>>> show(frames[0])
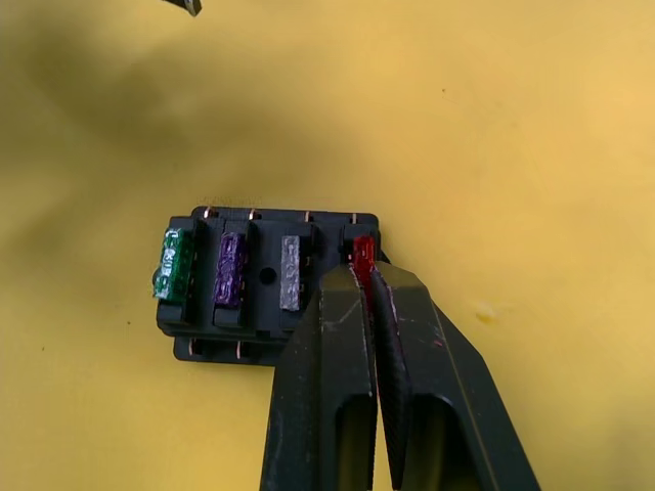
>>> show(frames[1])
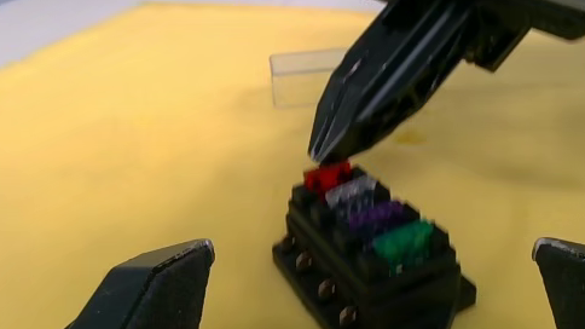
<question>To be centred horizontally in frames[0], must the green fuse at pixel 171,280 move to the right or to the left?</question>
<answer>Right.</answer>
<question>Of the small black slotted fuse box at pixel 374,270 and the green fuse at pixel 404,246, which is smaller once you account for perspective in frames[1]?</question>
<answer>The green fuse.</answer>
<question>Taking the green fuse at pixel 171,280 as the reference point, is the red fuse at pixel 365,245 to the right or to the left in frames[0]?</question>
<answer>Right.</answer>
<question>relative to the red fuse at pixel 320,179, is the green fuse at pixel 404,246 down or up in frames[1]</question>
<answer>Down.</answer>
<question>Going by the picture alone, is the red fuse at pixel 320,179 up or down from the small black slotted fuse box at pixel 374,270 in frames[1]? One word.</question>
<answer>Up.</answer>
